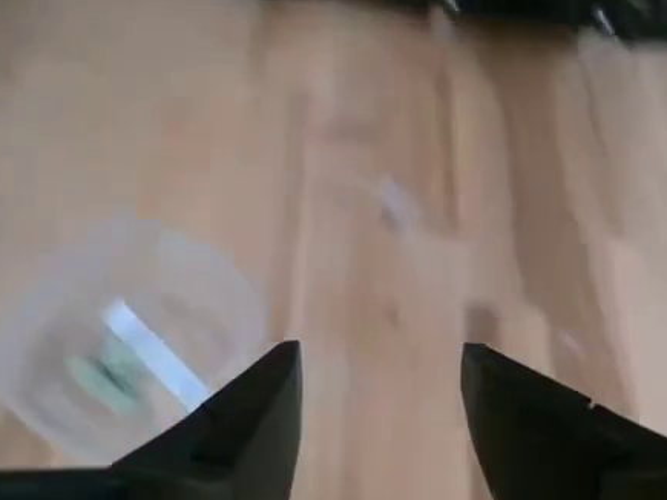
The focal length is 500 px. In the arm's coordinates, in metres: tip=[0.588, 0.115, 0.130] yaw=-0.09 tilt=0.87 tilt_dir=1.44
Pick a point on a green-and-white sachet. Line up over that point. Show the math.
Green-and-white sachet: pixel (118, 359)
Where the gripper would land: (351, 456)
Offset right in the image ≈ -0.108 m
Offset up in the image ≈ 0.039 m
Image right, in the arm's axes = (cos(yaw), sin(yaw)) = (cos(-0.09), sin(-0.09)) = (0.996, -0.090)
Image up, in the arm's axes = (-sin(yaw), cos(yaw)) = (0.090, 0.996)
Move = offset right * image right + offset up * image up = -0.108 * (0.996, -0.090) + 0.039 * (0.090, 0.996) = (-0.104, 0.049) m
Target = tip + move = (0.588, 0.115) + (-0.104, 0.049) = (0.484, 0.164) m
Length of the move = sqrt((-0.104)^2 + 0.049^2) = 0.115 m
Lined up to begin with (within 0.02 m)? 0.115 >= 0.02, so no
